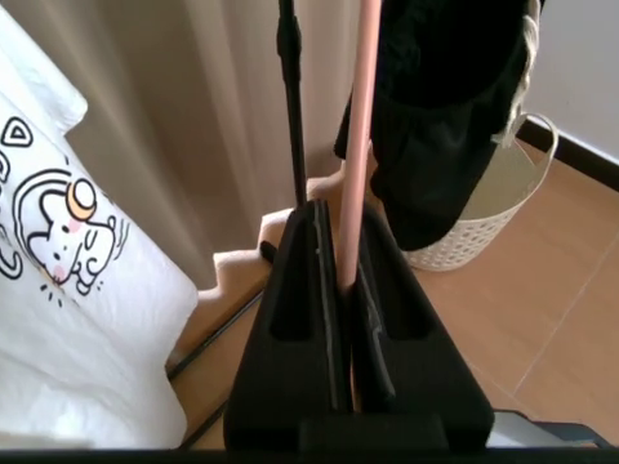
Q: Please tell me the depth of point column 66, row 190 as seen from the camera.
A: Approx. 19.8 in
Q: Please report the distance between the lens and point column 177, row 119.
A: Approx. 32.7 in
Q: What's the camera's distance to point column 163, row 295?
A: Approx. 30.4 in
